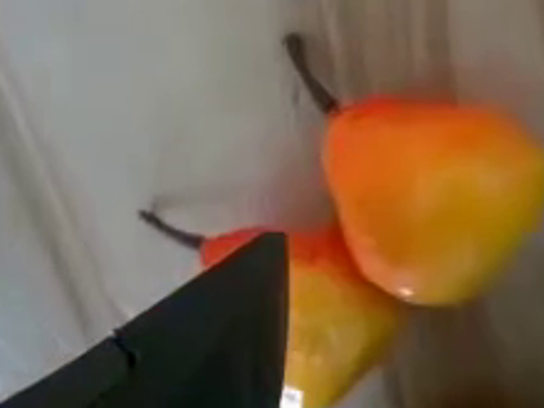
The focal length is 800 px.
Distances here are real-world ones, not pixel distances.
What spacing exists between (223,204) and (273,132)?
17mm

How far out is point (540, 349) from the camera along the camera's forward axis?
144 millimetres

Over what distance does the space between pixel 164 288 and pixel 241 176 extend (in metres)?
0.028

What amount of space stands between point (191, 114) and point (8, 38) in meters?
0.035

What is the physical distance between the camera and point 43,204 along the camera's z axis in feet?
0.517

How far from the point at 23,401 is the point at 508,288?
0.312ft

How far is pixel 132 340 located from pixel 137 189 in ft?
0.248

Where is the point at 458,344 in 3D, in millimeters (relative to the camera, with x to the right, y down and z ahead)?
(35, 26, 147)

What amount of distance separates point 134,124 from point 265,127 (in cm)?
2.4

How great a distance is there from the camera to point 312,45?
13.3 centimetres

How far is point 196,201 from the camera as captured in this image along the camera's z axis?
5.88 inches

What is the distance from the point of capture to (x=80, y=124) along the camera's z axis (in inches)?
5.87

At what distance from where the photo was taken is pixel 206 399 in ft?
0.243

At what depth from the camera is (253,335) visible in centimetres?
8.9

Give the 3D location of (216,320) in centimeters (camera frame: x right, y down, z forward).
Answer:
(-0.5, 1.1, 8.2)

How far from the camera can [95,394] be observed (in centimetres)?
6.8

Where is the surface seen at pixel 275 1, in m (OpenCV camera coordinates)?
(0.001, -0.034, 0.131)

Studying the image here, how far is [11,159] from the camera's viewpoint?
155 mm
